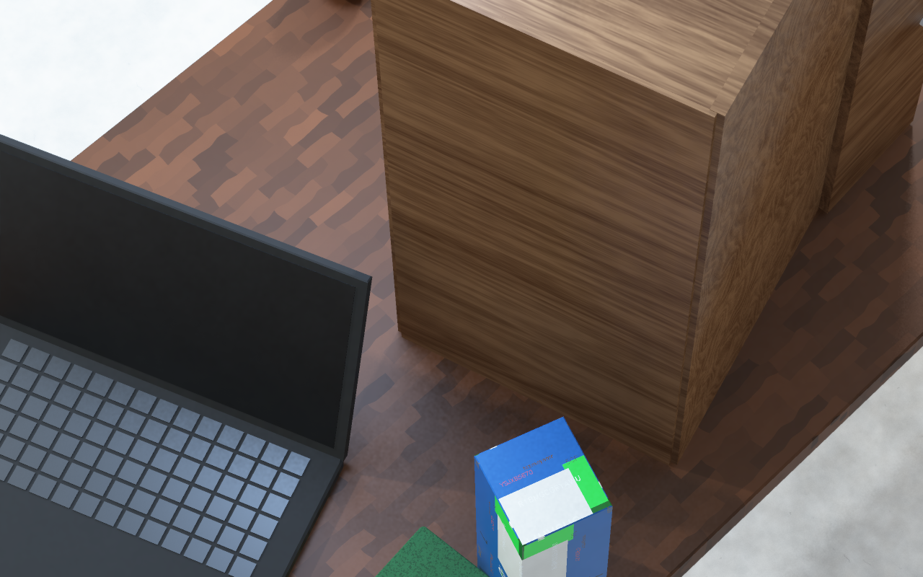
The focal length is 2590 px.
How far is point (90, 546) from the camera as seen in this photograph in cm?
197.2

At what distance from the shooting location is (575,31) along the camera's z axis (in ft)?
5.221

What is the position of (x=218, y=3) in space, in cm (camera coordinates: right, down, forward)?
(-29.8, -34.8, 317.1)

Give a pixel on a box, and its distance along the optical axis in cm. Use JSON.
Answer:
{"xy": [541, 508], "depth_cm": 177.1}

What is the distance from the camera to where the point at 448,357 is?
205.2 cm

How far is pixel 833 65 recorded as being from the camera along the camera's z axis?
1863mm

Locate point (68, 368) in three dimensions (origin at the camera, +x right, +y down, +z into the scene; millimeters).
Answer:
(-310, 63, 2044)

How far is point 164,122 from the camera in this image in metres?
2.165

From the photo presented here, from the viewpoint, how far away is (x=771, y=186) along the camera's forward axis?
6.034ft

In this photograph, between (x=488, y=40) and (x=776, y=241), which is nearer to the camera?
(x=488, y=40)

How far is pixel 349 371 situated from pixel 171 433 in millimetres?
169

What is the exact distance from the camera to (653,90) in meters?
1.570

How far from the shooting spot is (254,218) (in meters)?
2.120

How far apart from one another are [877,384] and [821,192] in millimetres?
162

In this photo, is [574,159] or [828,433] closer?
[574,159]

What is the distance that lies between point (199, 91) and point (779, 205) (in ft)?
1.761

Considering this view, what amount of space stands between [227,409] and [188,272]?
134mm

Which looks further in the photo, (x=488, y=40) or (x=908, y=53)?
(x=908, y=53)
